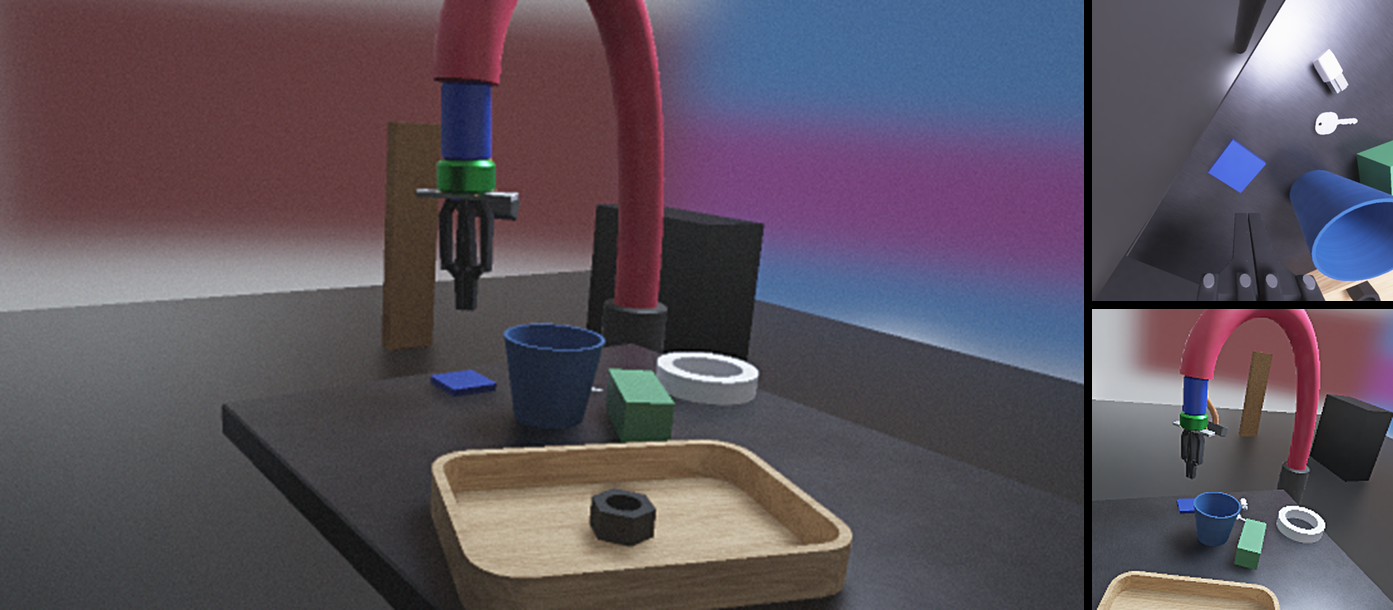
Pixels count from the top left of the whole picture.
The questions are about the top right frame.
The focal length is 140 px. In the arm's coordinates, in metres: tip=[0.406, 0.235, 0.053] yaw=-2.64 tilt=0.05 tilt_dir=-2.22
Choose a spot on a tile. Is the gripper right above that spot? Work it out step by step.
Tile: at (1236, 166)
Where the gripper would land: (1238, 172)
Error right in the image ≈ -0.002 m
Error up in the image ≈ 0.009 m
Image right, in the arm's axes = (cos(yaw), sin(yaw)) = (cos(-2.64), sin(-2.64)) = (-0.877, -0.481)
Image up, in the arm's axes = (-sin(yaw), cos(yaw)) = (0.481, -0.877)
Move = error right · image right + error up · image up = -0.002 · (-0.877, -0.481) + 0.009 · (0.481, -0.877) = (0.006, -0.007) m
New position = tip + move = (0.406, 0.235) + (0.006, -0.007) = (0.412, 0.228) m
Distance to move = √(0.006² + (-0.007)²) = 0.009 m
Lined up (within 0.02 m)? 0.009 < 0.02, so yes
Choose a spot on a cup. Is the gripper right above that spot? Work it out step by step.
Cup: at (1357, 232)
Where the gripper would land: (1238, 172)
Error right in the image ≈ 0.128 m
Error up in the image ≈ -0.059 m
Image right, in the arm's axes = (cos(yaw), sin(yaw)) = (cos(-2.64), sin(-2.64)) = (-0.877, -0.481)
Image up, in the arm's axes = (-sin(yaw), cos(yaw)) = (0.481, -0.877)
Move = error right · image right + error up · image up = 0.128 · (-0.877, -0.481) + (-0.059) · (0.481, -0.877) = (-0.141, -0.010) m
New position = tip + move = (0.406, 0.235) + (-0.141, -0.010) = (0.265, 0.225) m
Distance to move = √((-0.141)² + (-0.010)²) = 0.141 m
Lined up (within 0.02 m)? 0.141 ≥ 0.02, so no
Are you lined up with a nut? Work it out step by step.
Nut: at (1362, 293)
Where the gripper would land: (1238, 172)
Error right in the image ≈ 0.200 m
Error up in the image ≈ -0.215 m
Image right, in the arm's axes = (cos(yaw), sin(yaw)) = (cos(-2.64), sin(-2.64)) = (-0.877, -0.481)
Image up, in the arm's axes = (-sin(yaw), cos(yaw)) = (0.481, -0.877)
Move = error right · image right + error up · image up = 0.200 · (-0.877, -0.481) + (-0.215) · (0.481, -0.877) = (-0.279, 0.092) m
New position = tip + move = (0.406, 0.235) + (-0.279, 0.092) = (0.127, 0.327) m
Distance to move = √((-0.279)² + 0.092²) = 0.294 m
Lined up (within 0.02 m)? 0.294 ≥ 0.02, so no
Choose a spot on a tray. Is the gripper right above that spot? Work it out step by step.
Tray: at (1390, 286)
Where the gripper would land: (1238, 172)
Error right in the image ≈ 0.273 m
Error up in the image ≈ -0.234 m
Image right, in the arm's axes = (cos(yaw), sin(yaw)) = (cos(-2.64), sin(-2.64)) = (-0.877, -0.481)
Image up, in the arm's axes = (-sin(yaw), cos(yaw)) = (0.481, -0.877)
Move = error right · image right + error up · image up = 0.273 · (-0.877, -0.481) + (-0.234) · (0.481, -0.877) = (-0.352, 0.074) m
New position = tip + move = (0.406, 0.235) + (-0.352, 0.074) = (0.054, 0.309) m
Distance to move = √((-0.352)² + 0.074²) = 0.360 m
Lined up (within 0.02 m)? 0.360 ≥ 0.02, so no
